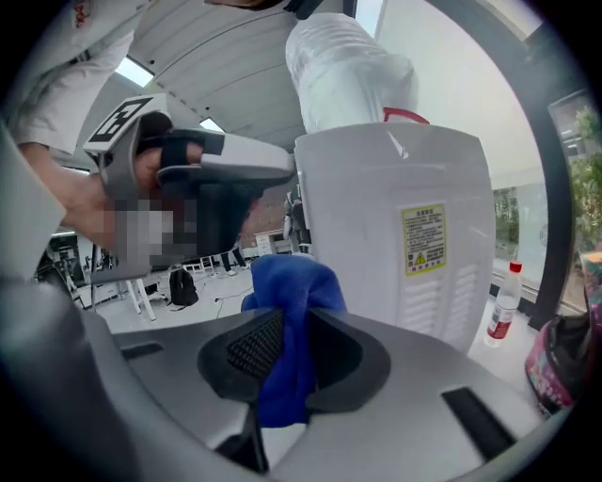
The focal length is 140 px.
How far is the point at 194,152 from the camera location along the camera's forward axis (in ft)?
0.241

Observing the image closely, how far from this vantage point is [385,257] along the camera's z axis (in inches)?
5.21

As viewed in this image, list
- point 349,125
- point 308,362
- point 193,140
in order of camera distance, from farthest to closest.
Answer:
point 349,125 > point 308,362 > point 193,140

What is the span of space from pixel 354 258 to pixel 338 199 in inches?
2.37

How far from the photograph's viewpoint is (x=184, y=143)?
2.72 inches

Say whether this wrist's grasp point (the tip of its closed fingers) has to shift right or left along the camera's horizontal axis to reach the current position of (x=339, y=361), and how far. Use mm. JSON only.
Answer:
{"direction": "right", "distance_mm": 30}

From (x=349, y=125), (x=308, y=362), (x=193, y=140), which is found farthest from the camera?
(x=349, y=125)

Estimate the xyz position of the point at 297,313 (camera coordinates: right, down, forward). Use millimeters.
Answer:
(-2, 55, 100)

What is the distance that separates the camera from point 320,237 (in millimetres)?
137

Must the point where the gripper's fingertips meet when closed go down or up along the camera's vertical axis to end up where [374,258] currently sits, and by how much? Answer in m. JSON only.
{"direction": "up", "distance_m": 0.034}

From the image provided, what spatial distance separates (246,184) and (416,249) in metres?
0.180

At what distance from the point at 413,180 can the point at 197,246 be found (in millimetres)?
218

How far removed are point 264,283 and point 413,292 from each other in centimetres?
16.3

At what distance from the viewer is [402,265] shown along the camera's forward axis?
131 mm

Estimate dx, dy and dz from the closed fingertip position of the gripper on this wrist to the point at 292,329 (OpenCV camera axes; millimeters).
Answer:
(1, 16, -8)

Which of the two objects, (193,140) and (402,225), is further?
(402,225)

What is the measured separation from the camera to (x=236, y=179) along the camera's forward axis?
10.1 centimetres

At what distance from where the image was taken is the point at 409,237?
12.7 cm

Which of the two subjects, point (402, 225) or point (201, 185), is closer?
point (201, 185)

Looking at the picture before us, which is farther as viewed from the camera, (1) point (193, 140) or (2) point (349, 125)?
(2) point (349, 125)

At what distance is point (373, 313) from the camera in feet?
0.459

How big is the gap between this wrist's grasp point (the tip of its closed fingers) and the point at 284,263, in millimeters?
35

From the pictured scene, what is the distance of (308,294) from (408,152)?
17.5 cm

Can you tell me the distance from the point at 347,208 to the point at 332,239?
0.110 ft

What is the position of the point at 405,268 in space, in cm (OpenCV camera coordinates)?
(11.4, 3.2, 13.1)

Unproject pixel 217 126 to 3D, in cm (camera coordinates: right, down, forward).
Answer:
(-133.2, -182.9, 175.2)

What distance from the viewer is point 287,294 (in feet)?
0.337
